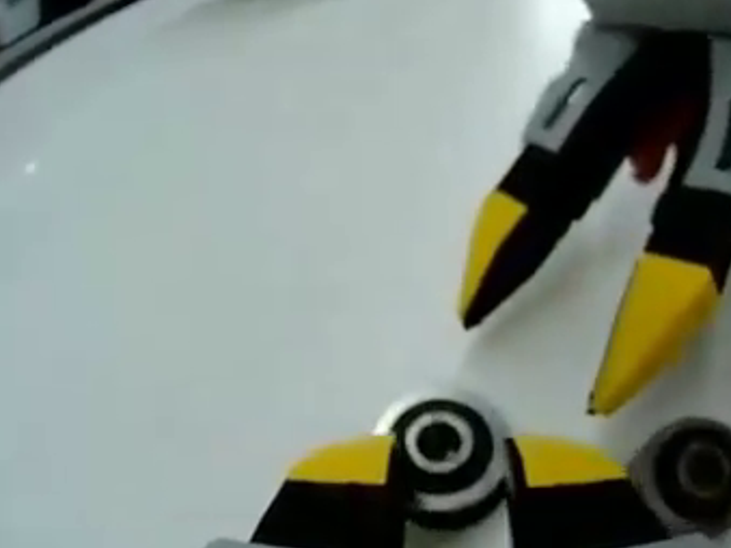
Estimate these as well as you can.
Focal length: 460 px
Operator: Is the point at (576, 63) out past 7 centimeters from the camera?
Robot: Yes.
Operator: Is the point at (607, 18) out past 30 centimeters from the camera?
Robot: No.
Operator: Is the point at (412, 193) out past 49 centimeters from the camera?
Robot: No.
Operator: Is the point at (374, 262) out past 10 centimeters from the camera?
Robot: Yes.
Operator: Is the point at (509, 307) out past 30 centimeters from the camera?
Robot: No.
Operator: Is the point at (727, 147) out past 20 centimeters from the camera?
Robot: No.
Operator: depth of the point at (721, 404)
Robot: 12.8 centimeters.
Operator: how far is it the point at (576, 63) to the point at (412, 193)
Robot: 10.8 centimeters.
